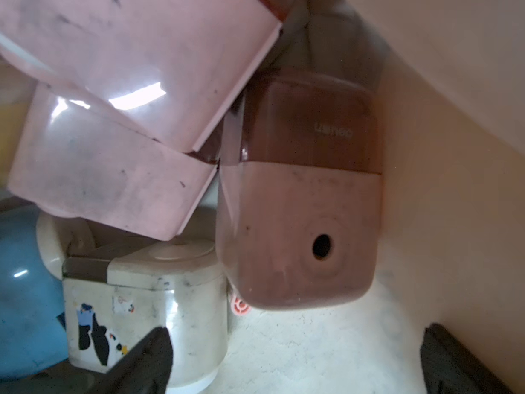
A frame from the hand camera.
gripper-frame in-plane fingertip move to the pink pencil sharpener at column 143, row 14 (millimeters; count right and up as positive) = (-35, 90)
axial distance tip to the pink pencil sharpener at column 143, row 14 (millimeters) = 10
